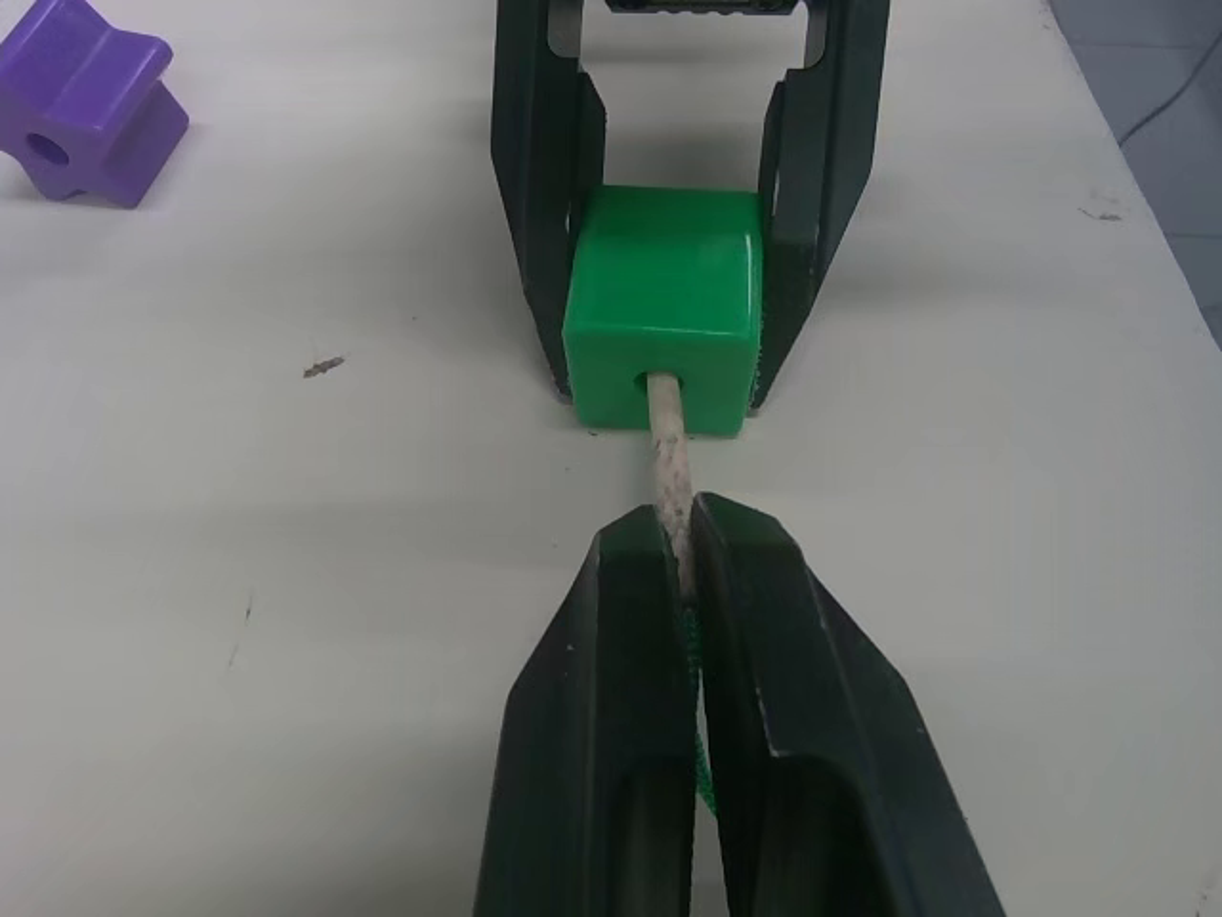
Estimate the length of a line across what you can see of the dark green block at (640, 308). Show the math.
Real size ≈ 2.7 cm
Endpoints: (567, 304), (760, 316)
Size in pixels = √((760 - 567)² + (316 - 304)²) = 193 px
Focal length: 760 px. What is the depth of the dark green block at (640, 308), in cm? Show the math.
Depth = focal length × real size / size in pixels = 760 × 2.7 / 193 = 10.6 cm
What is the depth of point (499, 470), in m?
0.123
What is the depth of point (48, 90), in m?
0.140
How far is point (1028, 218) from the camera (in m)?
0.150
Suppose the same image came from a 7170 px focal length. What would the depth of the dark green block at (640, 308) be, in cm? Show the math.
Depth = focal length × real size / size in pixels = 7170 × 2.7 / 193 = 100.3 cm
